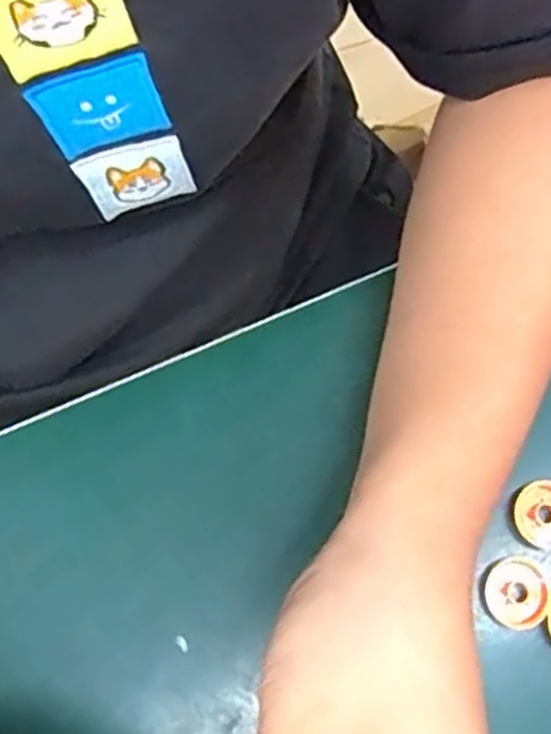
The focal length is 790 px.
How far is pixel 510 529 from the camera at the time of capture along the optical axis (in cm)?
31.0

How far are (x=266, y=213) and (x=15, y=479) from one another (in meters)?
0.18

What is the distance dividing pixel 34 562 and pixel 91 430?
53 mm

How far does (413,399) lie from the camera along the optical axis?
0.861ft

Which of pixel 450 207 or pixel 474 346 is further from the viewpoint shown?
pixel 450 207

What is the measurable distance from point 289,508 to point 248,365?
2.41 inches

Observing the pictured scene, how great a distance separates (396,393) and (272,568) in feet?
0.29

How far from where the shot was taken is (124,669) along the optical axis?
318 millimetres

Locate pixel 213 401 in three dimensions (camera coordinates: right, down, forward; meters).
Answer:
(-0.023, 0.014, 0.333)

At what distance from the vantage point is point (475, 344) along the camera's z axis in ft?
0.85

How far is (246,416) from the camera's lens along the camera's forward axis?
0.33 meters

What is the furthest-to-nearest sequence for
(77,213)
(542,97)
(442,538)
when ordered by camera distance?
(77,213) > (542,97) > (442,538)

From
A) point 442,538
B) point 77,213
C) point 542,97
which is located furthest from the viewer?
point 77,213

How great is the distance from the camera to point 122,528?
0.33 meters

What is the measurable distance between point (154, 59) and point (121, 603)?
200mm

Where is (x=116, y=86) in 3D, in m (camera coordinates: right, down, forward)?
(-0.047, -0.086, 0.249)

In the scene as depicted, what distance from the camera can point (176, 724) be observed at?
0.31m

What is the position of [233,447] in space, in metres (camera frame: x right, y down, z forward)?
(-0.015, 0.032, 0.327)

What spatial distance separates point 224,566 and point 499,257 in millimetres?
159

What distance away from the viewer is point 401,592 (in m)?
0.23

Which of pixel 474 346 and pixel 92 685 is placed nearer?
pixel 474 346

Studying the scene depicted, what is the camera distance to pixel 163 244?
0.37 metres
